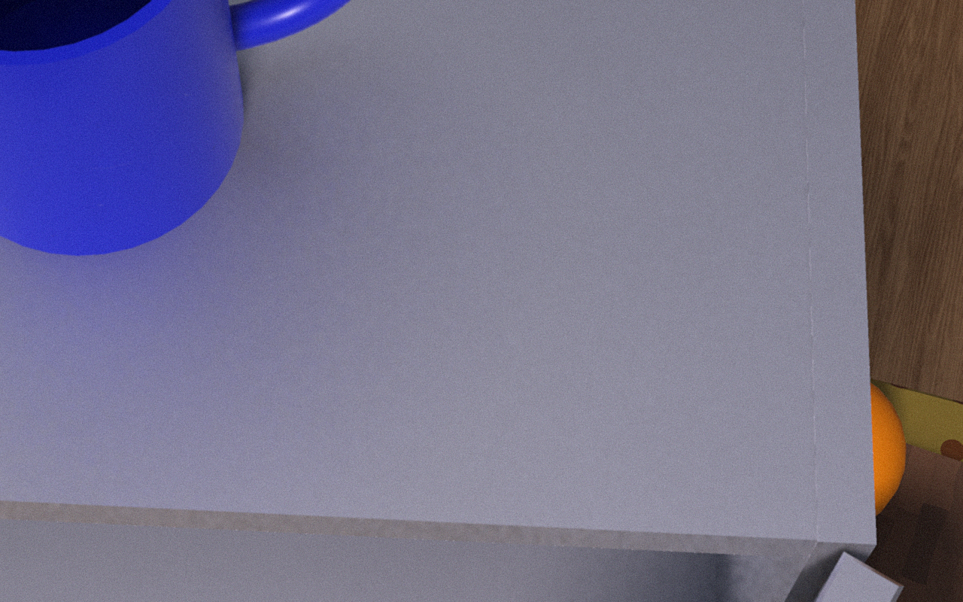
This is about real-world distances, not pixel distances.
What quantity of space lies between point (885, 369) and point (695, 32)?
4.897 ft

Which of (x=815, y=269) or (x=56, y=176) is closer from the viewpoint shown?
(x=56, y=176)

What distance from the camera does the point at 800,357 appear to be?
448mm

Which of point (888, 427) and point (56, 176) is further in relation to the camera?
point (888, 427)

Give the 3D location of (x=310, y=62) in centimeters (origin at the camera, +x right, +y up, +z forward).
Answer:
(-3.9, 5.4, 47.5)

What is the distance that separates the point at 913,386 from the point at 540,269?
1524 mm

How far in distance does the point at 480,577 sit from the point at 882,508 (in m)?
0.37

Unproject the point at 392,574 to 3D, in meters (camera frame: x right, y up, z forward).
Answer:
(-0.025, -0.077, 0.590)

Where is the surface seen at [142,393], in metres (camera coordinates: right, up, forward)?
(-0.072, -0.019, 0.440)

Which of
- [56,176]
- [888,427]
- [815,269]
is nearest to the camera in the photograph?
[56,176]

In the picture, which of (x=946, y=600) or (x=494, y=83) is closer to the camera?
(x=494, y=83)

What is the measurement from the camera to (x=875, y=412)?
901mm

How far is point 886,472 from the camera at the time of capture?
2.946 ft

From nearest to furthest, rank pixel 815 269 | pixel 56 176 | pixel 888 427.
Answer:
pixel 56 176 → pixel 815 269 → pixel 888 427

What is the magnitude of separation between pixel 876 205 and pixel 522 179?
1585 mm

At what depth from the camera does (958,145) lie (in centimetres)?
203.4

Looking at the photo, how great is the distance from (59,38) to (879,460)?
0.52 meters

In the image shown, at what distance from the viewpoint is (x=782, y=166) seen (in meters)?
0.47

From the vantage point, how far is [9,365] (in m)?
0.44

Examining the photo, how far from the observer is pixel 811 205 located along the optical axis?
1.518 feet

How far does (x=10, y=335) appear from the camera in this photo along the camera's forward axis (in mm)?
445

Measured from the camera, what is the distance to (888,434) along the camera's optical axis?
90.0 centimetres

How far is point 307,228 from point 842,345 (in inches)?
4.68
